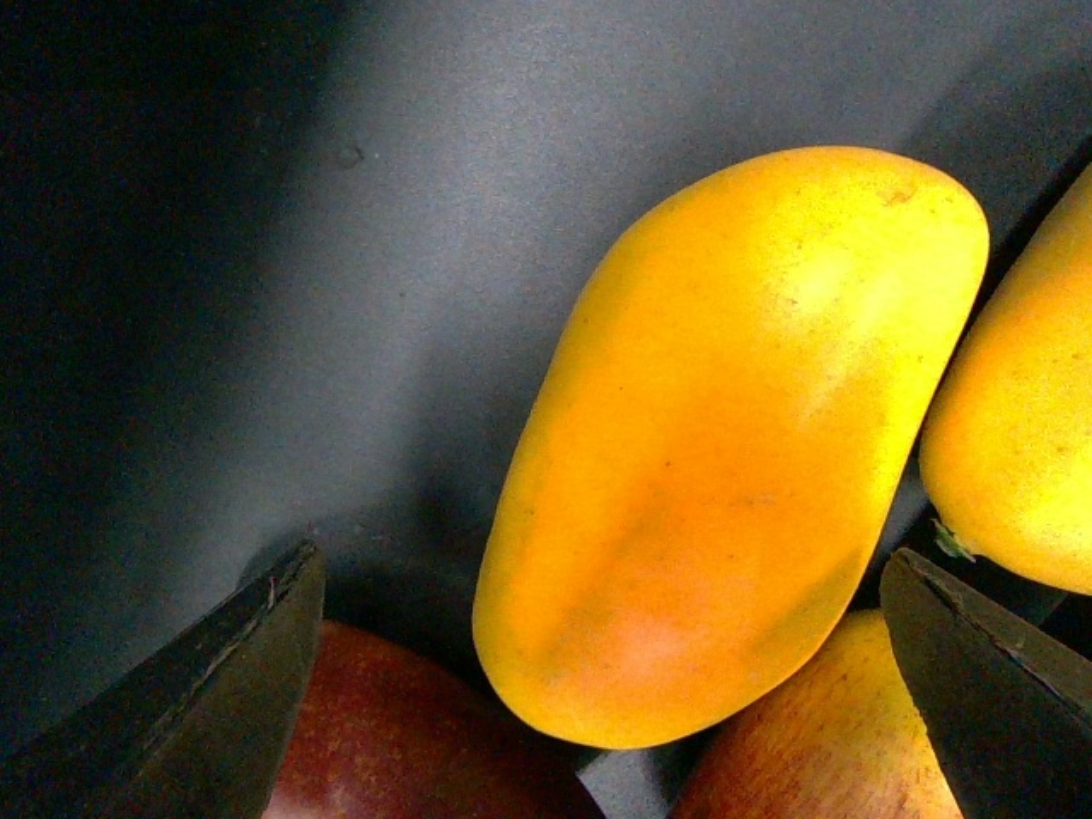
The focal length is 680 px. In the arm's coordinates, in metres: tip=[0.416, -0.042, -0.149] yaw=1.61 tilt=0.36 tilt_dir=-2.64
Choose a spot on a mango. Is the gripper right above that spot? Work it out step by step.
Mango: pixel (732, 444)
Going straight down, the gripper lands at: (599, 568)
Offset right in the image ≈ 0.018 m
Offset up in the image ≈ 0.020 m
Image right, in the arm's axes = (cos(yaw), sin(yaw)) = (cos(1.61), sin(1.61)) = (-0.039, 0.999)
Image up, in the arm's axes = (-sin(yaw), cos(yaw)) = (-0.999, -0.039)
Move = offset right × image right + offset up × image up = 0.018 × (-0.039, 0.999) + 0.020 × (-0.999, -0.039) = (-0.021, 0.017) m
Goal = tip + move = (0.416, -0.042) + (-0.021, 0.017) = (0.395, -0.025) m
Length of the move = √((-0.021)² + 0.017²) = 0.027 m
Lined up (within 0.02 m)? 0.027 ≥ 0.02, so no
